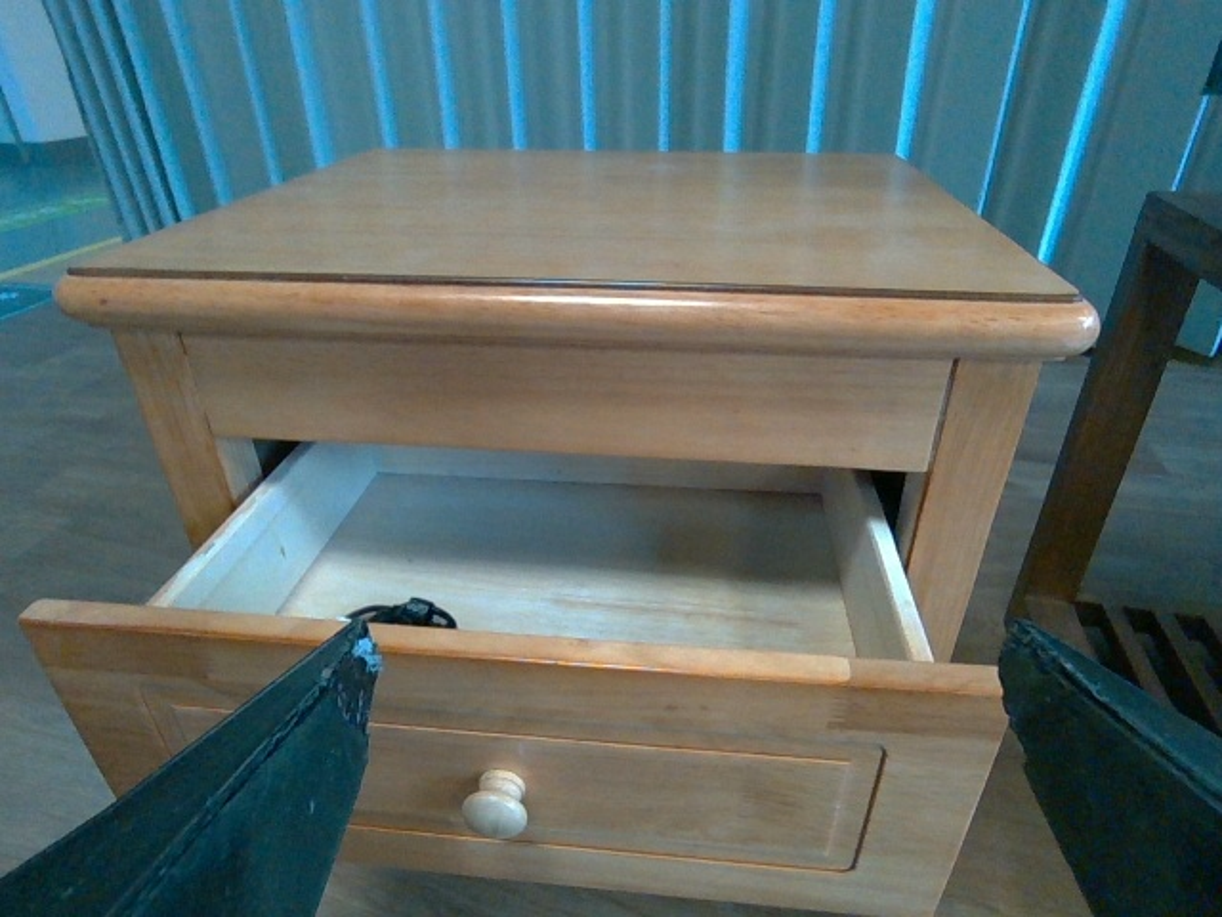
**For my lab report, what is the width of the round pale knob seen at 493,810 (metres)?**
I'd estimate 0.021 m.

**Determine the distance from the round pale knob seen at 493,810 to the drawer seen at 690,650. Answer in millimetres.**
I get 99 mm.

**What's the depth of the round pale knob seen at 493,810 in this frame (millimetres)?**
Depth: 286 mm.

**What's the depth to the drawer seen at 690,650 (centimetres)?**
27.0 cm from the camera.

